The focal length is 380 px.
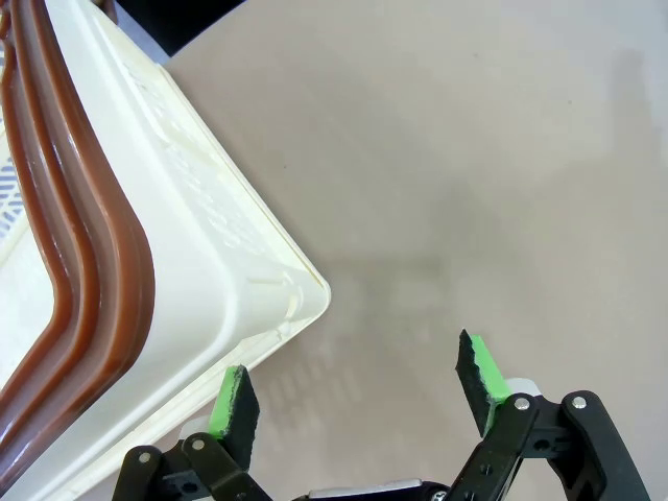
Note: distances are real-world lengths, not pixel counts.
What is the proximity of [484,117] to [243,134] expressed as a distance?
0.589 ft

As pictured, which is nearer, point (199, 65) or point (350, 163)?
point (350, 163)

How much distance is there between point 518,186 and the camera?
0.240 meters

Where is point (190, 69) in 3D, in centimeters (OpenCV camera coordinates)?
(-13.1, -17.3, 28.0)

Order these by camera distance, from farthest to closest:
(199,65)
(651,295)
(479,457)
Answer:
(199,65) > (651,295) > (479,457)

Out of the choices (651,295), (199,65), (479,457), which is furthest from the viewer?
(199,65)

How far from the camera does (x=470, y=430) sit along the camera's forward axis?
23.0 centimetres

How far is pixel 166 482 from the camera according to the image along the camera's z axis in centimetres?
8.9

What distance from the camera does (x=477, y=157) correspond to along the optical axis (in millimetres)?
245

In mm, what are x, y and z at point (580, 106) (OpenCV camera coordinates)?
(190, -127, 237)

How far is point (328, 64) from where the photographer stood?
264mm

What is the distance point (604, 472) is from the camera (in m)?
0.064

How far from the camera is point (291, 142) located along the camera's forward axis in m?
0.262

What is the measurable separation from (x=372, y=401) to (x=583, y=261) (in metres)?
0.178

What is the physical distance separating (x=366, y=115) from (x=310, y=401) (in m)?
0.205

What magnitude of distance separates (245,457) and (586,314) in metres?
0.235

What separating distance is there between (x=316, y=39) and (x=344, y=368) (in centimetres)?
25.5

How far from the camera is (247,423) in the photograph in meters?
0.126

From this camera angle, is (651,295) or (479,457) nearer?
(479,457)

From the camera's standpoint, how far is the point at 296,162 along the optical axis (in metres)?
0.260

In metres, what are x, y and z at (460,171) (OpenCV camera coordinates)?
(0.083, -0.066, 0.246)

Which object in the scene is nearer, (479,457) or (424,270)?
(479,457)

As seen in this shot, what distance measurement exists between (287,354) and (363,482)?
10.7 centimetres
